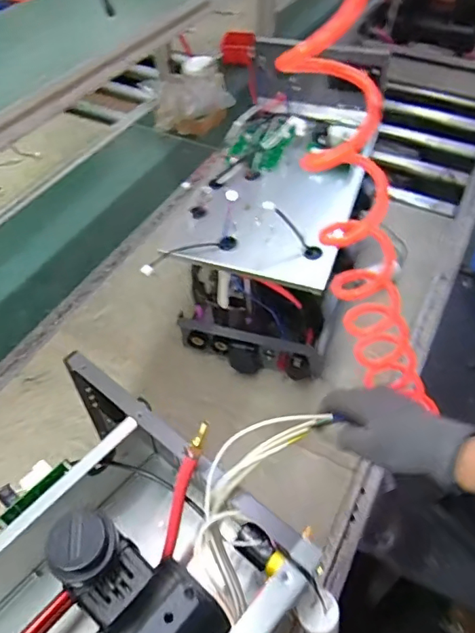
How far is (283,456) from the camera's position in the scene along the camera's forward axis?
77.8cm

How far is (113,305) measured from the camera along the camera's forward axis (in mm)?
1007

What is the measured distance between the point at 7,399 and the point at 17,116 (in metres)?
0.46

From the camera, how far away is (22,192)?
4.191ft

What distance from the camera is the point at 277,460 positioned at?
777 mm

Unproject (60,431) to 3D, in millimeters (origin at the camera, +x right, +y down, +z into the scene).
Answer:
(-292, 189, 821)

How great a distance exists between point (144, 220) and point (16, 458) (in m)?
0.60

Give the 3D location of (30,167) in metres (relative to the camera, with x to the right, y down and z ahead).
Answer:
(-0.543, -0.393, 1.313)

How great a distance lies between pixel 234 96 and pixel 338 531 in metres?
1.13

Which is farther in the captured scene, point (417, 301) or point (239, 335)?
point (417, 301)

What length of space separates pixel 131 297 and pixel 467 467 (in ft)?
2.44

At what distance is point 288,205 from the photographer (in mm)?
874

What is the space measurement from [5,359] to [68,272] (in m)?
0.22

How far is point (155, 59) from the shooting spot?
4.912 feet

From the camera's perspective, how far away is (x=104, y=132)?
144.3 cm

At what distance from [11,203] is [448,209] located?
3.551 feet

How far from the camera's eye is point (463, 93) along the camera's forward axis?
1.61m

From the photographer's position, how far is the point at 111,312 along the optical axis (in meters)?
1.00

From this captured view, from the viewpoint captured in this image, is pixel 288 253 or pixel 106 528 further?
pixel 288 253

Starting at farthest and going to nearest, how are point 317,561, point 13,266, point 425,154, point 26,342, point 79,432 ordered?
1. point 425,154
2. point 13,266
3. point 26,342
4. point 79,432
5. point 317,561

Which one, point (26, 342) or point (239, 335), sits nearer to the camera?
point (239, 335)

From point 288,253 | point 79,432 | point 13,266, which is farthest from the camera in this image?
point 13,266

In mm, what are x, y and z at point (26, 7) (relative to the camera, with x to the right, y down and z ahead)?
(-419, -614, 992)
